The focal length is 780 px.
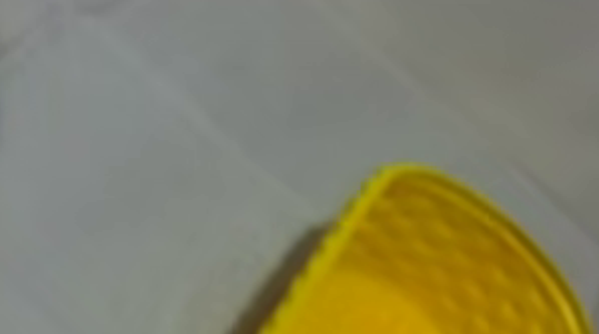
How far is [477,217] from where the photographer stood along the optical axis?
44.5 cm

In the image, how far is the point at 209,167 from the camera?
1.612 feet

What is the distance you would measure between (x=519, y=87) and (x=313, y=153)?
0.191 metres

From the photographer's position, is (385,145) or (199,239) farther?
(385,145)

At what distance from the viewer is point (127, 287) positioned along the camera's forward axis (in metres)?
0.424

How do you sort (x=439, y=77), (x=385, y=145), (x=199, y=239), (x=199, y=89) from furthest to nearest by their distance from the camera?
(x=439, y=77) > (x=385, y=145) > (x=199, y=89) > (x=199, y=239)

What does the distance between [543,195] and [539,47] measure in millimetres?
130

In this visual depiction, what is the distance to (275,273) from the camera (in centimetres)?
47.4

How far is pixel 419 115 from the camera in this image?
609mm

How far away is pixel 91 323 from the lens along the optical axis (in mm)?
403

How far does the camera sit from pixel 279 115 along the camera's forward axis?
54.1 centimetres

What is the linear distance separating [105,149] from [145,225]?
5.4cm

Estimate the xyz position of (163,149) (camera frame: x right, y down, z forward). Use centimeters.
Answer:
(-8.5, -1.2, 48.2)

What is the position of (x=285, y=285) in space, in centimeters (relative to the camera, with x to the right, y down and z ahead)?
(-0.9, 7.2, 47.3)

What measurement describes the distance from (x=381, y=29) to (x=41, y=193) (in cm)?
32.1

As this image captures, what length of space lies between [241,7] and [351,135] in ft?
0.421

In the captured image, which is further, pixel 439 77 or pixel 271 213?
pixel 439 77

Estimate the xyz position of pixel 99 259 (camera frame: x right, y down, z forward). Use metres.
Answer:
(-0.113, 0.050, 0.425)

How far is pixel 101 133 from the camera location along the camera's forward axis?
18.34 inches

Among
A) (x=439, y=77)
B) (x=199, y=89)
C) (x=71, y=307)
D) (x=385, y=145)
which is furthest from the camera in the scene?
(x=439, y=77)

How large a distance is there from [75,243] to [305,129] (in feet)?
0.631

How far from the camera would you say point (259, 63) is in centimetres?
55.8
